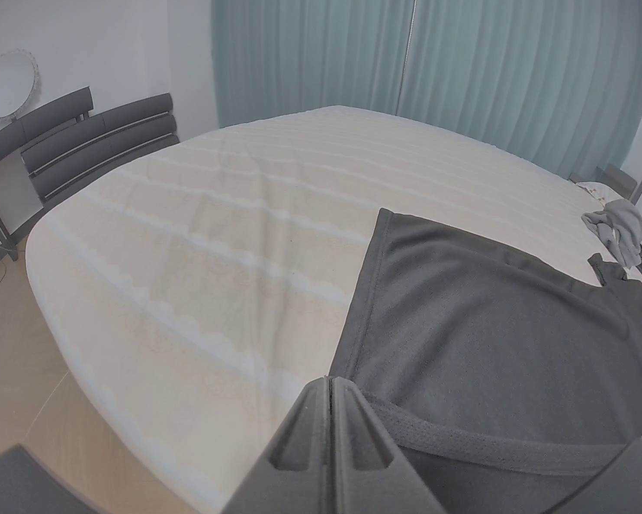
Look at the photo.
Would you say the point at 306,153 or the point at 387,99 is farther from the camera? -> point at 387,99
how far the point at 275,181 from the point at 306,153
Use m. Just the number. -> 0.141
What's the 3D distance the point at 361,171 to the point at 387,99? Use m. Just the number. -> 1.355
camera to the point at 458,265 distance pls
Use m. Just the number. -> 0.194
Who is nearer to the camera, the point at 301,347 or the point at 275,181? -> point at 301,347
